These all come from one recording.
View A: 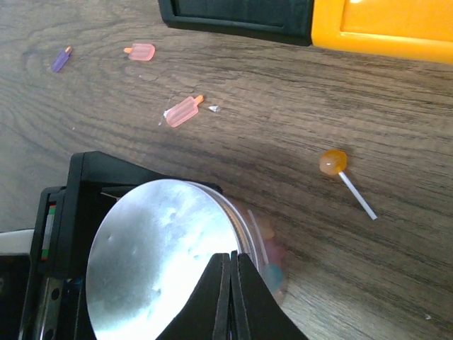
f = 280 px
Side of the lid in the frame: left.
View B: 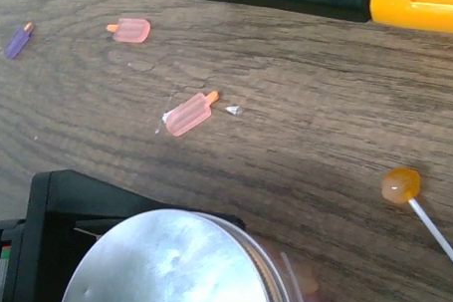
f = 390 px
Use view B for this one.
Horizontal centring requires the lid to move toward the right.
